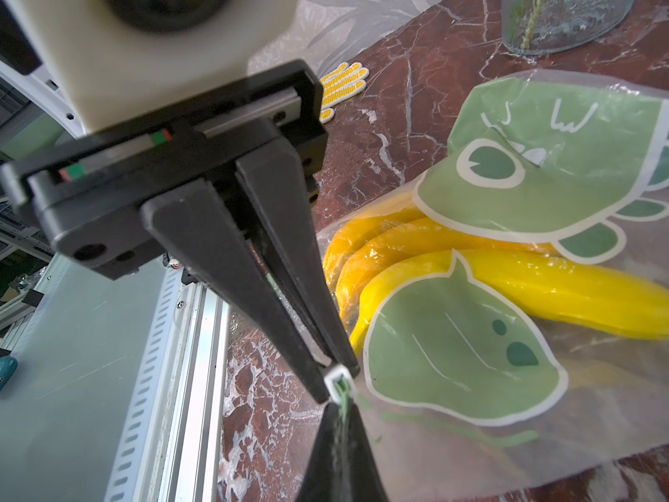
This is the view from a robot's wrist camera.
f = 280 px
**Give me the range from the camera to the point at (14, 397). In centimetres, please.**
43.5 centimeters

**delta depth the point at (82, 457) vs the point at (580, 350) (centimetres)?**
13.5 centimeters

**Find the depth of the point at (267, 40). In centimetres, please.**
6.7 centimeters

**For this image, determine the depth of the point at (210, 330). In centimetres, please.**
32.3 centimeters

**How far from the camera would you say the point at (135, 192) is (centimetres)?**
8.1 centimeters

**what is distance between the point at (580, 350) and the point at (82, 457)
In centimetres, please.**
46.7 centimeters

